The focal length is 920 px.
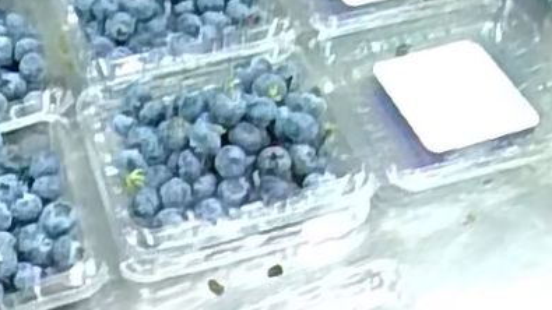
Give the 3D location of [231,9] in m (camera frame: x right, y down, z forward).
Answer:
(-0.026, -0.085, 0.529)

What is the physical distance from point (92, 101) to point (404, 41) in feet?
0.590

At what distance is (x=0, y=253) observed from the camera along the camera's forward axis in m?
0.402

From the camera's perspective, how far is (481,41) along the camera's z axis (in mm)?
538

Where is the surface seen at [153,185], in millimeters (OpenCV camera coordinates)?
(-59, 15, 441)

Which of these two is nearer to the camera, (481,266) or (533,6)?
(481,266)

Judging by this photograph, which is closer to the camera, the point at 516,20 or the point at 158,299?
the point at 158,299

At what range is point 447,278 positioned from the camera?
17.13 inches

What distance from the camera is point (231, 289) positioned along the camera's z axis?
1.452 feet

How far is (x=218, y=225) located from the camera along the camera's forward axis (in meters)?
0.424

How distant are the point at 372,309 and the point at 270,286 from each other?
4.7cm

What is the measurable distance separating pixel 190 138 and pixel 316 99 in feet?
0.219

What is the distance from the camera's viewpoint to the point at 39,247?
413 mm

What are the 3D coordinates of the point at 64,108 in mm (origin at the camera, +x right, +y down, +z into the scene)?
(-112, -25, 481)

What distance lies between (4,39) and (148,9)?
0.270 feet

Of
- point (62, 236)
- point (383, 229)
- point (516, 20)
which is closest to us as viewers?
point (62, 236)

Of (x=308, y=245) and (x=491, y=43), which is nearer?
(x=308, y=245)

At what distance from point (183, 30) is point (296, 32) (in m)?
0.066

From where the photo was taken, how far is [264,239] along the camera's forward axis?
43.3cm

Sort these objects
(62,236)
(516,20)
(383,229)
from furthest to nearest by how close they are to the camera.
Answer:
(516,20), (383,229), (62,236)

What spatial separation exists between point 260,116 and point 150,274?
0.094m

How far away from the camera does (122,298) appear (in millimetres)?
429

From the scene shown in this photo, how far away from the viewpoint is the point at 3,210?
1.394 feet
